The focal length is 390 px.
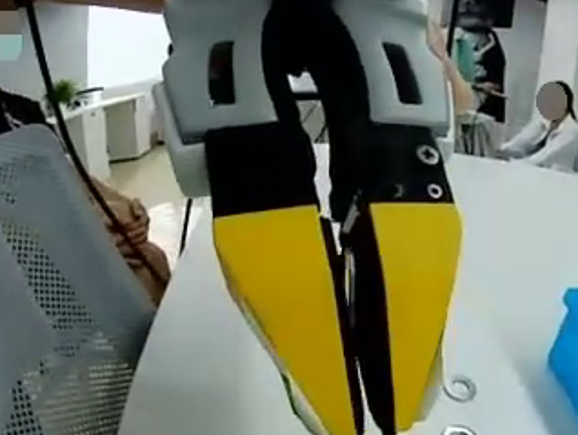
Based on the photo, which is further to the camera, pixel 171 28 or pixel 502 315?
pixel 502 315

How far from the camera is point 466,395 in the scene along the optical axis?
0.579 feet

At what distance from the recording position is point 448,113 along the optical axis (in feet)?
0.297

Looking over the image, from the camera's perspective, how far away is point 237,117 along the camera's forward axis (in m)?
0.083

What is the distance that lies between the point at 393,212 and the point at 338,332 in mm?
27

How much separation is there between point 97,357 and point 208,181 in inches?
7.73

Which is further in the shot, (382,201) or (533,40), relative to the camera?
(533,40)

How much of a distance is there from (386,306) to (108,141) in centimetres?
442.5

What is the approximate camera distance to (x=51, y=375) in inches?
7.20

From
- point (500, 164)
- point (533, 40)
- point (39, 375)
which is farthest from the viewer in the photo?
point (533, 40)

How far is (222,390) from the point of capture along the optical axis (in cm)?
18.8

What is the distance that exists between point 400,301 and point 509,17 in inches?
78.85

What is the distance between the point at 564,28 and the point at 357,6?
4723 millimetres

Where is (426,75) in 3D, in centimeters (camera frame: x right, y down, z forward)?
(3.5, -4.1, 9.6)

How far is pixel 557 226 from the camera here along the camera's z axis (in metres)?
0.427

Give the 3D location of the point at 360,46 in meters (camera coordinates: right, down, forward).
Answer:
(0.018, -0.049, 0.099)

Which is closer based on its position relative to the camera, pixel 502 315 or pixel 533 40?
pixel 502 315

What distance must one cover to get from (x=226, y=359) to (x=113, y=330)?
91 mm

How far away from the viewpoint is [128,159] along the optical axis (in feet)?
13.516

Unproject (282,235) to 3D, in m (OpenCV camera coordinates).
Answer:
(-0.001, 0.003, 0.070)

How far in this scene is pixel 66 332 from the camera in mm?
206

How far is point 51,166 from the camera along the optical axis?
0.213m

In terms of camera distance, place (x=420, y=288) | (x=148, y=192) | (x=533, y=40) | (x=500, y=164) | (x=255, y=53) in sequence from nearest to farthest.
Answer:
(x=420, y=288), (x=255, y=53), (x=500, y=164), (x=148, y=192), (x=533, y=40)
